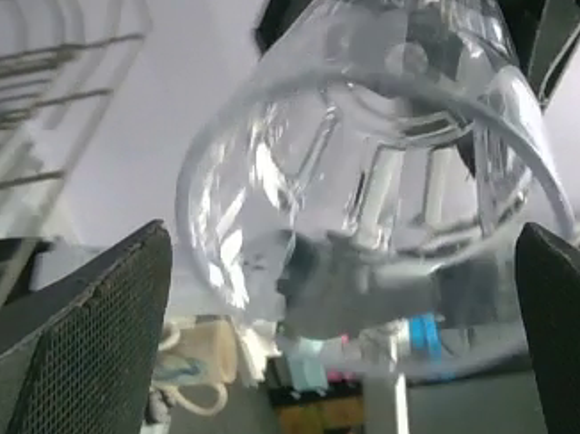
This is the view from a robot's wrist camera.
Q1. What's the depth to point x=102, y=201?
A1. approximately 91.5 centimeters

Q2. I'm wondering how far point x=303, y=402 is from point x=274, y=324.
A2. approximately 512.4 centimeters

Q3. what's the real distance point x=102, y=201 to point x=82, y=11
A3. approximately 26.7 centimeters

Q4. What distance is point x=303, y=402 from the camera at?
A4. approximately 511.1 centimeters

